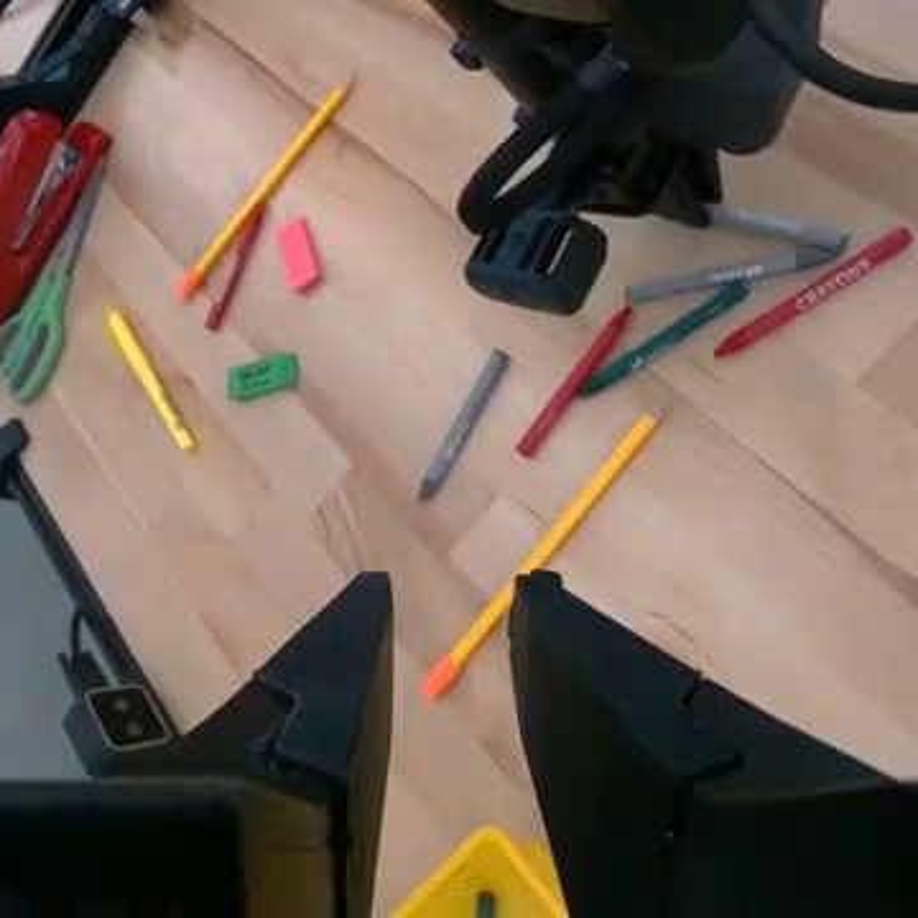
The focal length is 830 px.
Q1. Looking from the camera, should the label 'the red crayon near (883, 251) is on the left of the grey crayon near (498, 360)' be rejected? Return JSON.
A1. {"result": "yes"}

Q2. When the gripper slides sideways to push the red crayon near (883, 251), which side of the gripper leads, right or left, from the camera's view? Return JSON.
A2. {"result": "right"}

